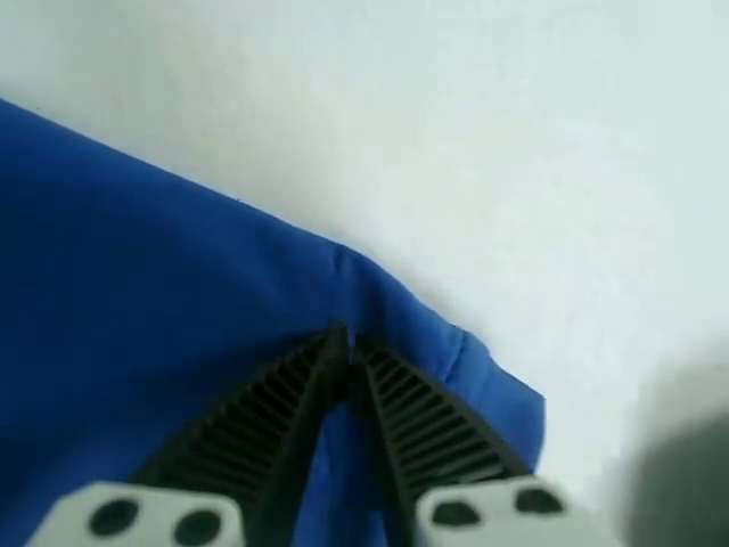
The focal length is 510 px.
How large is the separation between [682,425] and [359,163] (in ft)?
0.402

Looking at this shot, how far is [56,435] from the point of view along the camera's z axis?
118 mm

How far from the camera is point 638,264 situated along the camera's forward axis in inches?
5.87

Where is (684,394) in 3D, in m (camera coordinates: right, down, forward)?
(0.092, 0.036, 0.153)

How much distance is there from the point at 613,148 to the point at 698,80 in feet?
0.111

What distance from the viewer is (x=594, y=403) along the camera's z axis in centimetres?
14.9

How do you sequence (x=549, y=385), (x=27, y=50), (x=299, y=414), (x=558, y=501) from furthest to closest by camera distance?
(x=549, y=385) → (x=27, y=50) → (x=299, y=414) → (x=558, y=501)

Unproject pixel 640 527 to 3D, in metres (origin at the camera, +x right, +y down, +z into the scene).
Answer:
(0.079, 0.075, 0.153)

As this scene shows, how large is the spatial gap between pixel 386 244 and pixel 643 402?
3.51 inches

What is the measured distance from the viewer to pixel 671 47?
0.148m

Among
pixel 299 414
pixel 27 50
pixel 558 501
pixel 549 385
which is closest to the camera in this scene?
pixel 558 501

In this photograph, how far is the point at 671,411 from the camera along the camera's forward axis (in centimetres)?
15.3

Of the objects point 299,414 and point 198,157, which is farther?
point 198,157

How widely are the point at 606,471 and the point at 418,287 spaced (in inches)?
3.08

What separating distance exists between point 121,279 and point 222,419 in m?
0.048

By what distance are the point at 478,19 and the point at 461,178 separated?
42mm

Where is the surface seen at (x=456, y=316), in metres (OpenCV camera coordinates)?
(0.022, 0.012, 0.141)

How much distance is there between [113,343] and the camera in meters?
0.120

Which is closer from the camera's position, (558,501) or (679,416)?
(558,501)

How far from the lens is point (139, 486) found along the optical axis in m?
0.079

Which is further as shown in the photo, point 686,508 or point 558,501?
point 686,508

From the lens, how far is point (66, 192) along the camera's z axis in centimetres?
11.8

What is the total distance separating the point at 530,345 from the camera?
14.5 centimetres
